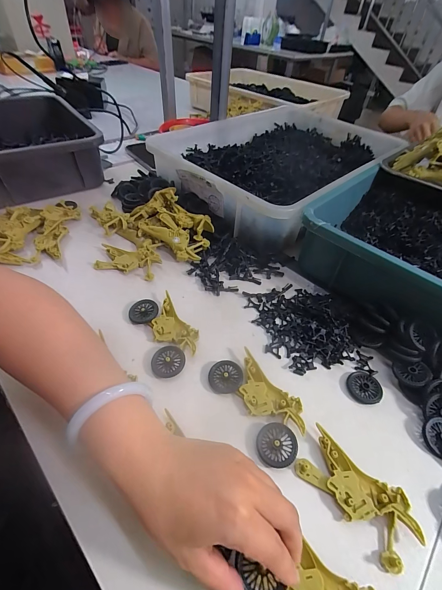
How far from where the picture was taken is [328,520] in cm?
23.8

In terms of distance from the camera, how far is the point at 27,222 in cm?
45.0

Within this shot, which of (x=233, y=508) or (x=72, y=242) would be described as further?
(x=72, y=242)

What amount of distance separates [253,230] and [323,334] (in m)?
0.204

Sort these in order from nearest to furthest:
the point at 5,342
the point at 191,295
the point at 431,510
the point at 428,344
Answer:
the point at 5,342 < the point at 431,510 < the point at 428,344 < the point at 191,295

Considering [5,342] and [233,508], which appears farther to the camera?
[5,342]

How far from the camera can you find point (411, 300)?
0.331m

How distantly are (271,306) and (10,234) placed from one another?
1.339ft

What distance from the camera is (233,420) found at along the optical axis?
0.288 m

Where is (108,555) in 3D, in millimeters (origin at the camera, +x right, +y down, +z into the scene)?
(-86, 200, 215)

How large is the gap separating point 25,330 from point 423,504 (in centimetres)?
36.8

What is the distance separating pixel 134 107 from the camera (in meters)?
1.013

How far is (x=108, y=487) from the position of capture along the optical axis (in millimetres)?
240

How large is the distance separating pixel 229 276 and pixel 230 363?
0.155 m

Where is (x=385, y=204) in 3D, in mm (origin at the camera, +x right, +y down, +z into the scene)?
(303, -166, 513)

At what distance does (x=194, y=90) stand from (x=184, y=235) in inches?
33.13

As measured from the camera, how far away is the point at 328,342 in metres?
0.344

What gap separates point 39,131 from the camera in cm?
67.4

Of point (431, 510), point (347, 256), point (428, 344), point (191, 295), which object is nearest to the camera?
point (431, 510)

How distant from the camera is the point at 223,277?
0.432 meters

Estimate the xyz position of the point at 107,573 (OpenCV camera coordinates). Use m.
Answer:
(-0.085, 0.208, 0.209)

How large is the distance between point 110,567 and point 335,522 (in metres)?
0.183

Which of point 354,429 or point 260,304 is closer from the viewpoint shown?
point 354,429
